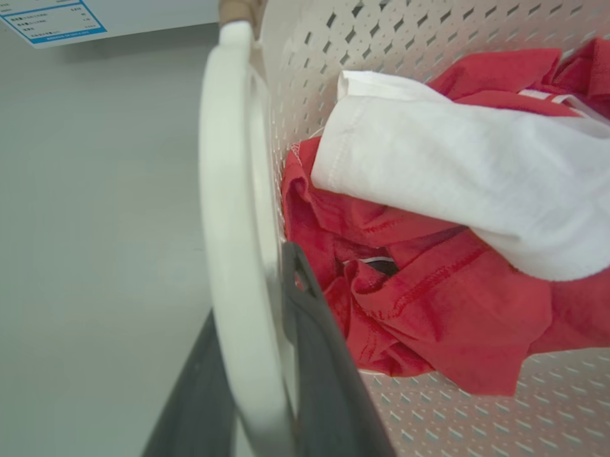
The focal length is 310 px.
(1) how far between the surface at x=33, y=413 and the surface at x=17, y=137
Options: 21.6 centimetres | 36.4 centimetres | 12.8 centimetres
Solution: 21.6 centimetres
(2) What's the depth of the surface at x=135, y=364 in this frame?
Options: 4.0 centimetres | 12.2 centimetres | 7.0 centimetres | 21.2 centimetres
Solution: 21.2 centimetres
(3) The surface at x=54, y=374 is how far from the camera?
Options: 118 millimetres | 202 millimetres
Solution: 202 millimetres
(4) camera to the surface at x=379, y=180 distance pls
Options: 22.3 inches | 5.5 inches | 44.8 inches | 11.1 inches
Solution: 5.5 inches
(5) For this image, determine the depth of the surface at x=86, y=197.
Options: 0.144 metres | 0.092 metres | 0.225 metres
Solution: 0.225 metres
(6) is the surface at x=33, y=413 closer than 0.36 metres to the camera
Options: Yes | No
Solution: Yes
